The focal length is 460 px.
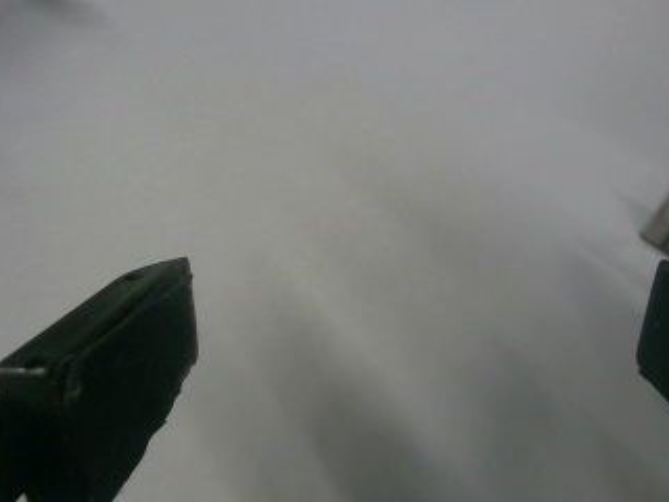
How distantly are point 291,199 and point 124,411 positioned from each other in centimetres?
11.0

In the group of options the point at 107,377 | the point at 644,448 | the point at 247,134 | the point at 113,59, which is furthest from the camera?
the point at 113,59

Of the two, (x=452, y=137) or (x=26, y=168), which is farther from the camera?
(x=26, y=168)

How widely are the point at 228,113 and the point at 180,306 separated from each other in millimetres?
137

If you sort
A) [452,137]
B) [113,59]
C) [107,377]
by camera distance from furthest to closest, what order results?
[113,59]
[452,137]
[107,377]

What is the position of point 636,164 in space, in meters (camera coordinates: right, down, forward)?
(0.103, -0.030, 0.147)

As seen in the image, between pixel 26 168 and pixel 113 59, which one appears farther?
pixel 113 59

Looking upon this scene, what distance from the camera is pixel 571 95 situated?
0.17m

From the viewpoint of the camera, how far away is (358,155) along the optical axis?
6.82 inches

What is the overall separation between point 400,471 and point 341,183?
0.322 ft

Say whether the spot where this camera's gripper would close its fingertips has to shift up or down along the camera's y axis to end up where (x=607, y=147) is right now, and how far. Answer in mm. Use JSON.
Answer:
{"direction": "up", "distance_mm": 43}

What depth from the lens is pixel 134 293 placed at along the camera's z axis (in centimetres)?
7.4

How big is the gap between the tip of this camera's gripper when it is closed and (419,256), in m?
0.04

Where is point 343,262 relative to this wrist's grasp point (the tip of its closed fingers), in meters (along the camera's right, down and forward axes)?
(-0.014, -0.003, 0.039)

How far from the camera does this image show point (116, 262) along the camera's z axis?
169 millimetres

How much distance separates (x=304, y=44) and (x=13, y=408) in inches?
7.79

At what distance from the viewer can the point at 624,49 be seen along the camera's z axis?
0.576ft

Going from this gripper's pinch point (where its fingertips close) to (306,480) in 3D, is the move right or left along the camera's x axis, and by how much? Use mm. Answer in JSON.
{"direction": "left", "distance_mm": 25}

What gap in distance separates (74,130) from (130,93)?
0.099ft

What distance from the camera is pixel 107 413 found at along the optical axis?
64 millimetres

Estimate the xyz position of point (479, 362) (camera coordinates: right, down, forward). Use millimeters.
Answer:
(41, 31, 125)

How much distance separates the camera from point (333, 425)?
0.409 feet

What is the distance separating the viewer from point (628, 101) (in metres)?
0.16

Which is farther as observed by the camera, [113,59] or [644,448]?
[113,59]

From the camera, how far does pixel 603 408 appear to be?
112mm

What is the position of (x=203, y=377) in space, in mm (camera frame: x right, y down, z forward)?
(-39, 38, 140)

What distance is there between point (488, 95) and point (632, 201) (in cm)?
6.9
